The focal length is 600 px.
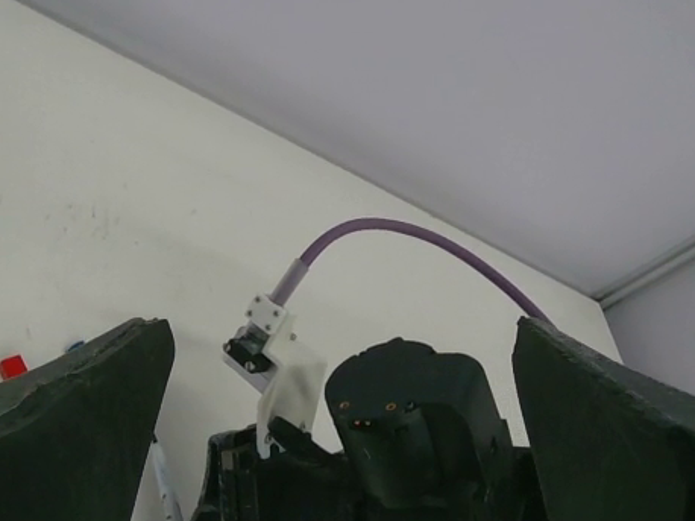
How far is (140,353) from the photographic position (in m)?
0.129

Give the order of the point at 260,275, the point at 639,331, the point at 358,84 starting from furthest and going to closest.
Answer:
the point at 639,331, the point at 358,84, the point at 260,275

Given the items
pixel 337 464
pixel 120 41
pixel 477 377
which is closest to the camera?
pixel 477 377

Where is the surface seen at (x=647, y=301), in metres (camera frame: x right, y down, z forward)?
(0.513, 0.070, 1.023)

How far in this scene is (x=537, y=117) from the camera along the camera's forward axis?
76.9 centimetres

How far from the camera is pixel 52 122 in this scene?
1.714 ft

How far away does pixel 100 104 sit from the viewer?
573 millimetres

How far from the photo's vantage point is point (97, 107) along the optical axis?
0.567 metres

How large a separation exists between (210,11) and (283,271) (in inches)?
11.57

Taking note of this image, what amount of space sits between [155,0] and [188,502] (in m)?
0.501

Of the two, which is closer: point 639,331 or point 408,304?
point 408,304

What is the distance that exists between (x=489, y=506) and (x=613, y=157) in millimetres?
703

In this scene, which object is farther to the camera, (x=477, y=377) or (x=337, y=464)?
(x=337, y=464)

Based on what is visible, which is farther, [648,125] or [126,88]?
[648,125]

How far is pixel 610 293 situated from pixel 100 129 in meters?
0.887

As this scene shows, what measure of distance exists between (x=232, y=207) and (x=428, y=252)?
291mm

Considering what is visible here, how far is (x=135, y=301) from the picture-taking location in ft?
1.552

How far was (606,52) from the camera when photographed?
2.301ft

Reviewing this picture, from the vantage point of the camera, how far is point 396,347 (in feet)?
0.898

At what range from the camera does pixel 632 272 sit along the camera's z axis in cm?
103.6

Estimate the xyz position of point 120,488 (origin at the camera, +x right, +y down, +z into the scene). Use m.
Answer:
(-0.046, 0.046, 0.118)

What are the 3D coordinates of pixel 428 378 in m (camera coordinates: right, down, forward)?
(0.034, 0.049, 0.250)

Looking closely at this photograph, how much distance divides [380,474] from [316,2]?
1.747ft
